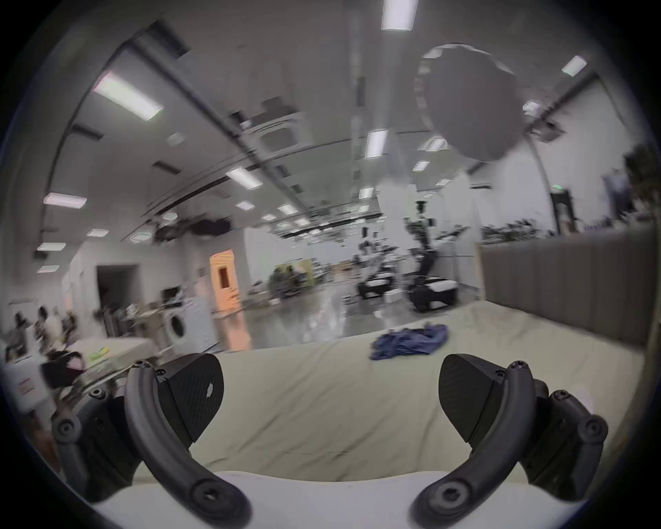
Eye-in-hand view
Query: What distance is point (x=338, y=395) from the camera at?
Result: 56.5 centimeters.
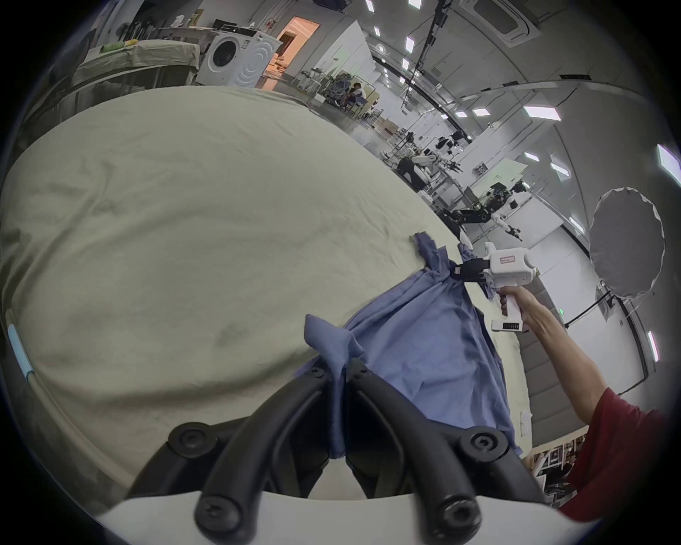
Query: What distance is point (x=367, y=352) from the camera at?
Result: 17.4 centimeters.
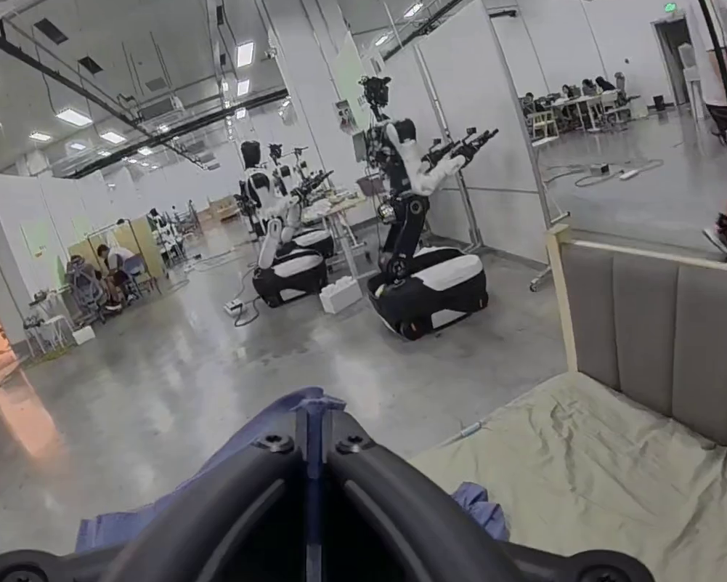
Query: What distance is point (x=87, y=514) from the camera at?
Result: 162.5 centimeters.
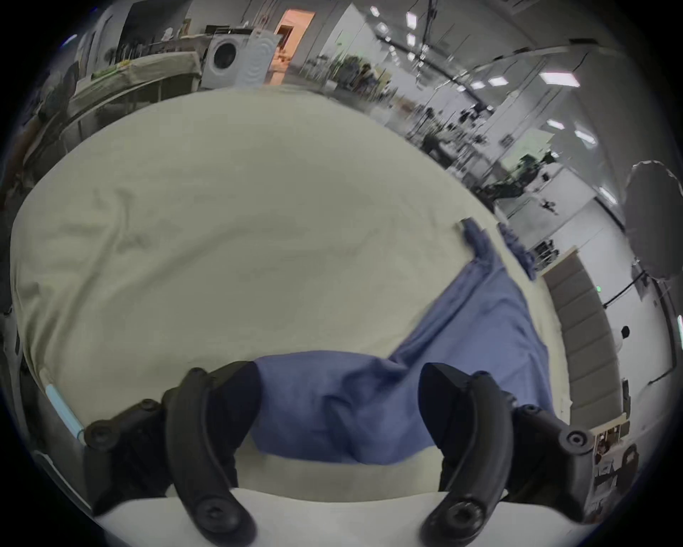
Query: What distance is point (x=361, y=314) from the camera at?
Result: 16.6 centimeters.
